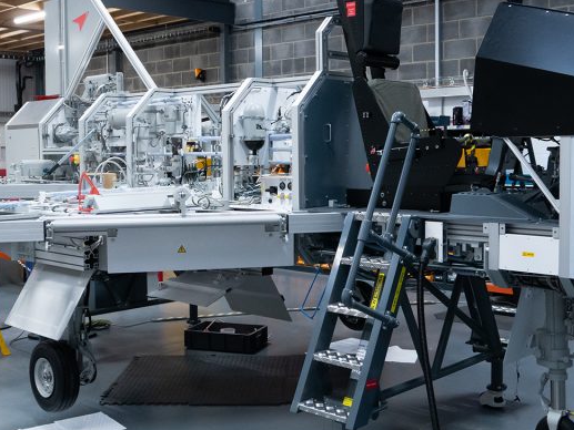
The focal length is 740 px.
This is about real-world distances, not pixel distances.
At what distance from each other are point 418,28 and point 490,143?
4648 millimetres

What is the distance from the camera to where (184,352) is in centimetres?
573

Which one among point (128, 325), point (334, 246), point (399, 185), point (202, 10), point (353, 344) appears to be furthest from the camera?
point (202, 10)

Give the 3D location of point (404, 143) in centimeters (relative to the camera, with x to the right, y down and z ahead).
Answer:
(61, -37, 379)

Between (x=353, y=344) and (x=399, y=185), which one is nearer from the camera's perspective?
(x=399, y=185)

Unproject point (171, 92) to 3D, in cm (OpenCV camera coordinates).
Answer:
(-108, -116, 700)

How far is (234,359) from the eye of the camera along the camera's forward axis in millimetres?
5501

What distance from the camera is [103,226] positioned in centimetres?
347

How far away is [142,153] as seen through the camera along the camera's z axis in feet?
21.6

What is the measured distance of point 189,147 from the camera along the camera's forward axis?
6.48 meters

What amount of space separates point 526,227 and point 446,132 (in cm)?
88

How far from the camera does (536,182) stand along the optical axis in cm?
307

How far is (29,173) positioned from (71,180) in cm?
40

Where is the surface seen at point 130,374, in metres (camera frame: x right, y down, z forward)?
(-1.06, 1.08, 5.13)

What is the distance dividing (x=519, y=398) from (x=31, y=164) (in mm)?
4985

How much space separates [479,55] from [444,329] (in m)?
1.84

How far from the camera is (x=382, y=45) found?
3924 mm

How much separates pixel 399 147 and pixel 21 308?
220cm

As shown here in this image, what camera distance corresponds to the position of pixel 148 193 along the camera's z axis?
3992 mm

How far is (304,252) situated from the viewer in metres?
3.97

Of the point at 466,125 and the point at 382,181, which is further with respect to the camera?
the point at 466,125

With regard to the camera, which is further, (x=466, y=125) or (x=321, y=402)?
(x=466, y=125)

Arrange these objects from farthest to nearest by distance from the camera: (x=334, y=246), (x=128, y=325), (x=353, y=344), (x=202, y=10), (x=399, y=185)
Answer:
(x=202, y=10)
(x=128, y=325)
(x=353, y=344)
(x=334, y=246)
(x=399, y=185)
